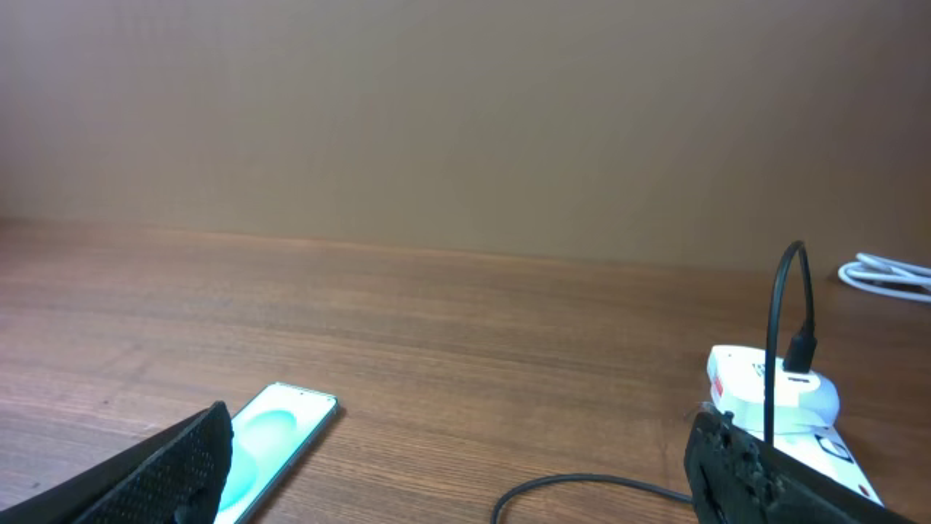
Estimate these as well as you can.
### how much to nudge the hand left or right for the phone at pixel (280, 422)
Give it in centimeters.
14 centimetres left.

### please estimate depth for the phone at pixel (280, 422)
Give it in centimeters.
Approximately 35 centimetres.

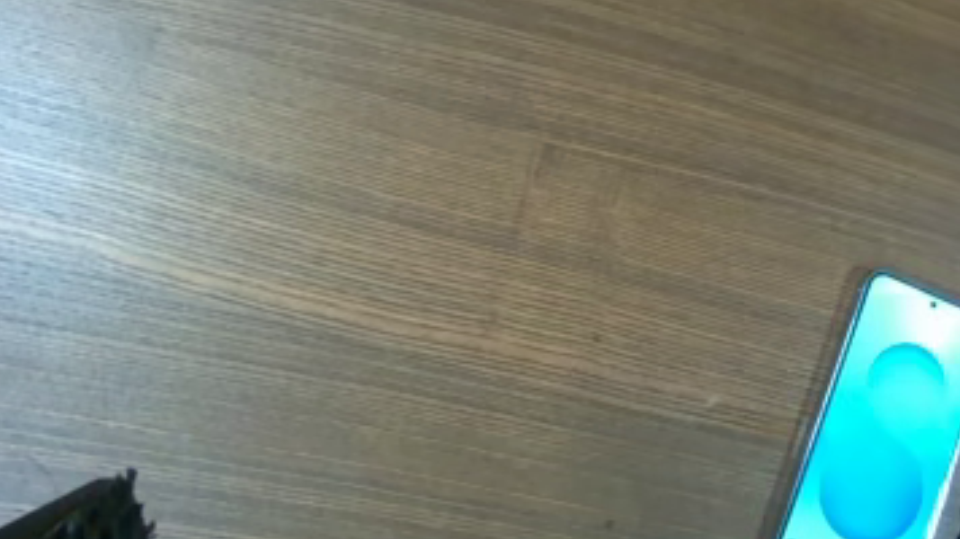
### how much to nudge the hand left or right for the phone at pixel (915, 349)
Give it in centimeters.
16 centimetres right.

### please estimate depth for the phone at pixel (915, 349)
Give it in centimeters.
Approximately 41 centimetres.

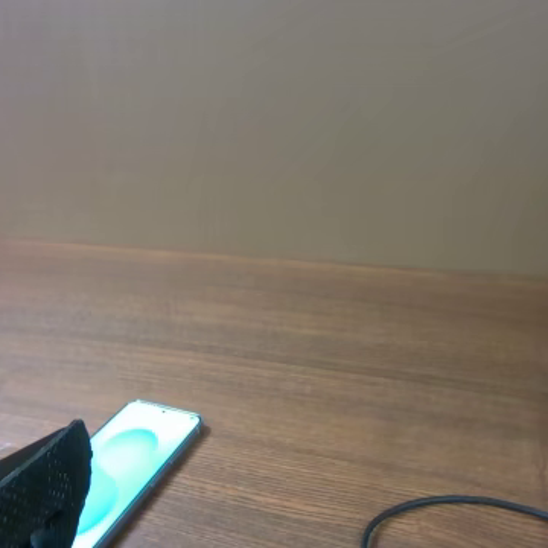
### how much to nudge the hand left or right for the phone at pixel (140, 442)
Give it in centimeters.
14 centimetres left.

### please estimate depth for the phone at pixel (140, 442)
Give it in centimeters.
Approximately 35 centimetres.

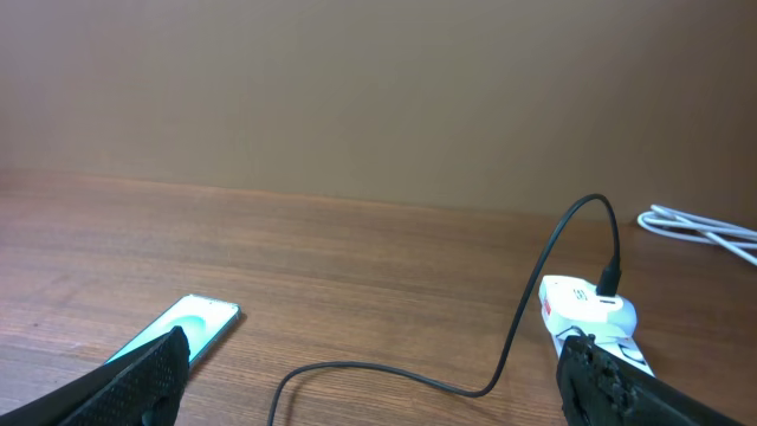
### how much to nudge the hand left or right for the phone at pixel (206, 315)
Give it in centimeters.
16 centimetres left.

### please estimate depth for the phone at pixel (206, 315)
Give it in centimeters.
Approximately 37 centimetres.

